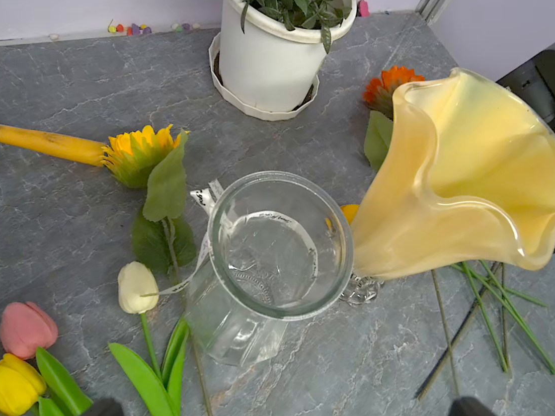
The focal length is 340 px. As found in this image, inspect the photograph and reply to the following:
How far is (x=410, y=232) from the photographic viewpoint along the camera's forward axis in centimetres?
25.1

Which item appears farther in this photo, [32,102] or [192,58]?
[192,58]

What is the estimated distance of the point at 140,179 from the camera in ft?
1.19

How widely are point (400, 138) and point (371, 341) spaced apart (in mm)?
236

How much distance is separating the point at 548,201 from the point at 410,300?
0.708ft

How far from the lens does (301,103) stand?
1.628ft

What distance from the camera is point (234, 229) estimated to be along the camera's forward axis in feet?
0.71

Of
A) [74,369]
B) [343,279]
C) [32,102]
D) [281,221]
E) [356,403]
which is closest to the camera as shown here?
[343,279]

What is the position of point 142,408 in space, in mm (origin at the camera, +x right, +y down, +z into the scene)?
(-120, 169, 297)

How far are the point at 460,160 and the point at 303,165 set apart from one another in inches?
8.55

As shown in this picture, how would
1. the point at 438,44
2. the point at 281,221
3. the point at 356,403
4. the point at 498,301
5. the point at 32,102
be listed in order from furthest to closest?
the point at 438,44 → the point at 498,301 → the point at 32,102 → the point at 356,403 → the point at 281,221

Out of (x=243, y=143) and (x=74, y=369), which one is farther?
(x=243, y=143)

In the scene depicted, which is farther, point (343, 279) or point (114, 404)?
point (343, 279)

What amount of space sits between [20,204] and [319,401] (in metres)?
0.36

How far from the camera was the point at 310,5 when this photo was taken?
1.181 feet

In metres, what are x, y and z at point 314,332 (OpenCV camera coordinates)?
(0.041, 0.130, 0.370)

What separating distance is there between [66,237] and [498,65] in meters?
0.78

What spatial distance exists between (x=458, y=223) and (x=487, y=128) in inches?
4.04

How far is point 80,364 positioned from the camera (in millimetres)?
300

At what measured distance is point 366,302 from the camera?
1.320ft

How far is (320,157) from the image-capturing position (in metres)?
0.48

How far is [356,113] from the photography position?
21.58 inches

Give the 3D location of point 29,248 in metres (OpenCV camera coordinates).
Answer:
(-0.242, 0.037, 0.332)
